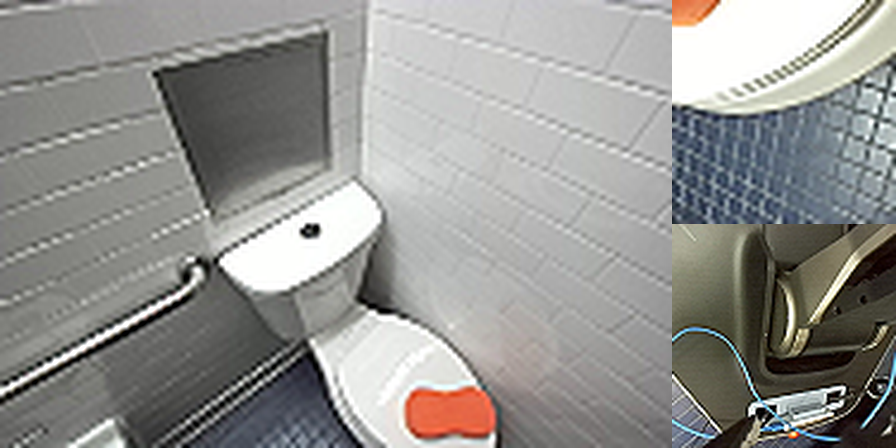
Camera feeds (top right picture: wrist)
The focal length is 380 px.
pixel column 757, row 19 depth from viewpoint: 27.5cm
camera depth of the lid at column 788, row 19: 26.3cm
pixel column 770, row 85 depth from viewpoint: 31.0cm
